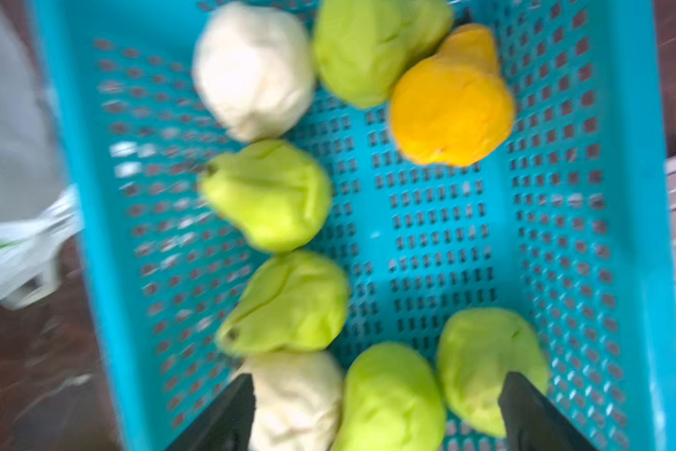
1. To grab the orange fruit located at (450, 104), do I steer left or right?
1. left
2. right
2.
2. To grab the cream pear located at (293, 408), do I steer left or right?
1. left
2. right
1.
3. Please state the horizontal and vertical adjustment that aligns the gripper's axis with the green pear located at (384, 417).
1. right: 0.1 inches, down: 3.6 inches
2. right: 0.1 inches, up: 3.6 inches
1.
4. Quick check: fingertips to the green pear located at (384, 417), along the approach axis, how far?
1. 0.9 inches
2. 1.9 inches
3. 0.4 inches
2.
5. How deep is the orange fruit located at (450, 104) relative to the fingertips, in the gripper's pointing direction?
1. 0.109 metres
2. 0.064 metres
1.
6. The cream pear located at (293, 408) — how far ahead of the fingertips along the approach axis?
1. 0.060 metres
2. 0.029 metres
1.
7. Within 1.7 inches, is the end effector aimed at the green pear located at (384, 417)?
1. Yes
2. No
2.
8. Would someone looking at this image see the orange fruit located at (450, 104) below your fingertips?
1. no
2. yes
1.
